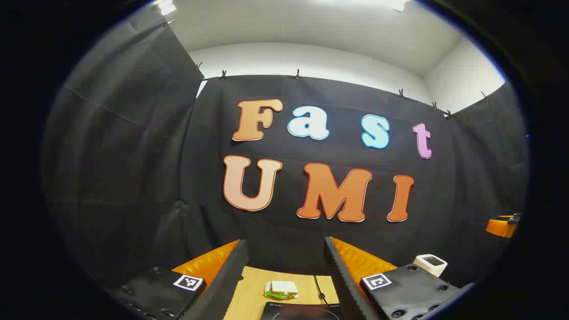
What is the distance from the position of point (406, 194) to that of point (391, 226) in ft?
0.696

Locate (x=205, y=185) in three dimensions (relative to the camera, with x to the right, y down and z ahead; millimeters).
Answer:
(-435, 158, 816)

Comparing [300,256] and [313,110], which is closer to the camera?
[300,256]

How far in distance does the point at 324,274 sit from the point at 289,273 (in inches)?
7.61

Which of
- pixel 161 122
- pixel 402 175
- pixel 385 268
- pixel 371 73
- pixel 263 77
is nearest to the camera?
pixel 385 268

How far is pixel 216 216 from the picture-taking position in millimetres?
769

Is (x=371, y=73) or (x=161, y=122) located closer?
(x=161, y=122)

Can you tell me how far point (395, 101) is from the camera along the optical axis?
2.817 ft

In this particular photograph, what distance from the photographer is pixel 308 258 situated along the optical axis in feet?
2.259

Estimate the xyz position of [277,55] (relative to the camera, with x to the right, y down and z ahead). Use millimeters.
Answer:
(-72, -1381, 1543)

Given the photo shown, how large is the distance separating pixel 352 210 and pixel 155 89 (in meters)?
1.184

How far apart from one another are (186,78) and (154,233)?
1000 millimetres

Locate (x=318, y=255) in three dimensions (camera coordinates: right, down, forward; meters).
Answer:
(0.177, 0.548, 0.688)

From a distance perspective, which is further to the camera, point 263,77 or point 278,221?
point 263,77

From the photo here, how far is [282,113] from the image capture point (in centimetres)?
89.4

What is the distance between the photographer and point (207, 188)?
812mm

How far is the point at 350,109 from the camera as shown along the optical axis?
87.1 cm

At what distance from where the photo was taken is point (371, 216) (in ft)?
2.282

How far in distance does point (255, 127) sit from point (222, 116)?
0.785ft

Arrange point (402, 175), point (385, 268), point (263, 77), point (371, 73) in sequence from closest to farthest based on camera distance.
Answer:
point (385, 268) < point (402, 175) < point (263, 77) < point (371, 73)

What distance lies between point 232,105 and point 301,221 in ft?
2.800

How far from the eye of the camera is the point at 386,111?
0.845m

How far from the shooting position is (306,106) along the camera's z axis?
901mm
